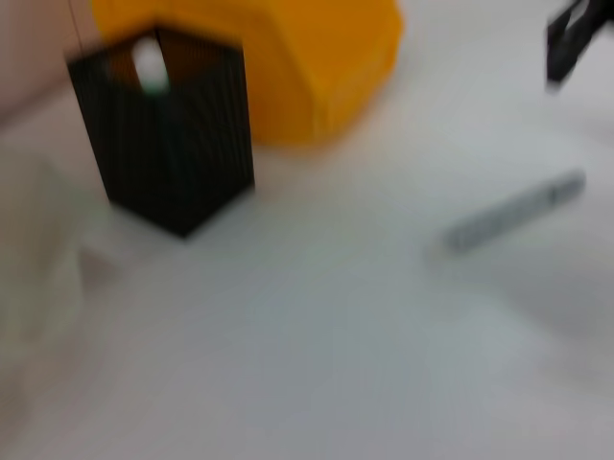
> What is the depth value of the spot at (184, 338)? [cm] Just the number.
30.8
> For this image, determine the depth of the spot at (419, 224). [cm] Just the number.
36.9
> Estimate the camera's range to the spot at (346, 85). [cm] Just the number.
41.3
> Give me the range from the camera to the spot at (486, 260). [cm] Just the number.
34.7
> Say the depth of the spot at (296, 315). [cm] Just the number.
31.7
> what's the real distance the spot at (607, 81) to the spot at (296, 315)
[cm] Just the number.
36.1
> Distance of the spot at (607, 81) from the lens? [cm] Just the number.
49.7
